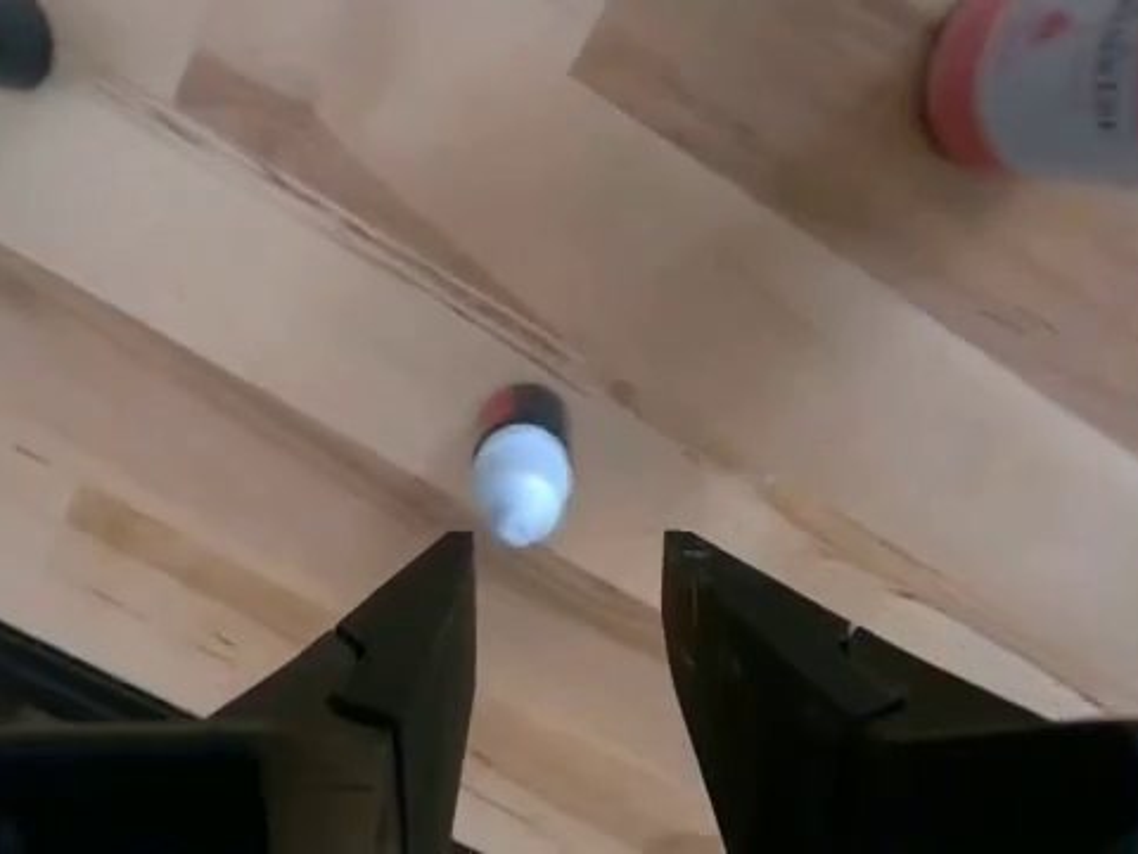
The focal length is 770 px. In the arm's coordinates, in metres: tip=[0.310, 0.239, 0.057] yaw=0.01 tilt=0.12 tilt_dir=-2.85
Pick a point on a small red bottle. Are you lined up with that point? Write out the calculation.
Small red bottle: at (518, 461)
Where the gripper would land: (587, 407)
Gap right in the image: about -0.011 m
Gap up in the image: about 0.002 m
Image right, in the arm's axes = (cos(yaw), sin(yaw)) = (cos(0.01), sin(0.01)) = (1.000, 0.010)
Image up, in the arm's axes = (-sin(yaw), cos(yaw)) = (-0.010, 1.000)
Move = gap right * image right + gap up * image up = -0.011 * (1.000, 0.010) + 0.002 * (-0.010, 1.000) = (-0.011, 0.002) m
New position = tip + move = (0.310, 0.239) + (-0.011, 0.002) = (0.299, 0.241) m
Distance to move = sqrt((-0.011)^2 + 0.002^2) = 0.011 m
Lined up (within 0.02 m)? 0.011 < 0.02, so yes
